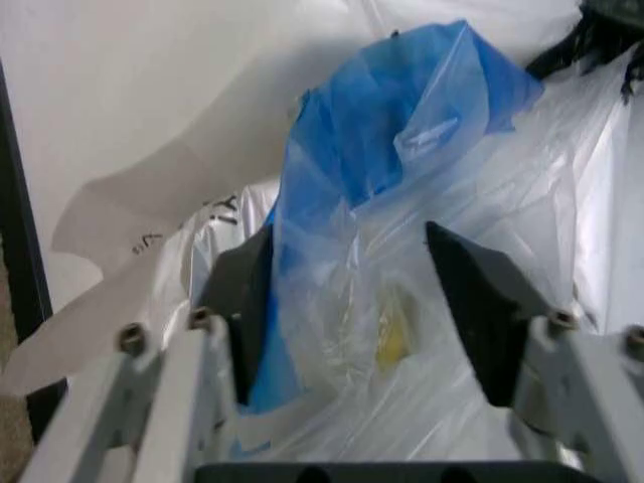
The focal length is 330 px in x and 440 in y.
Depth reading at the surface at x=463, y=435 in centimeters?
Answer:
about 18.6cm
Guess how far the surface at x=224, y=165 is from the lens. Report lengths in centimeters.
Answer:
about 32.6cm
Checking: how far is the surface at x=119, y=102 from the surface at x=335, y=123 in centimeters?
Answer:
about 36.3cm
How far away from the viewer does the surface at x=335, y=123 sit in centimeters?
Answer:
about 14.7cm
is the surface at x=432, y=122 behind the surface at x=254, y=29 depth-wise
Answer:
nope
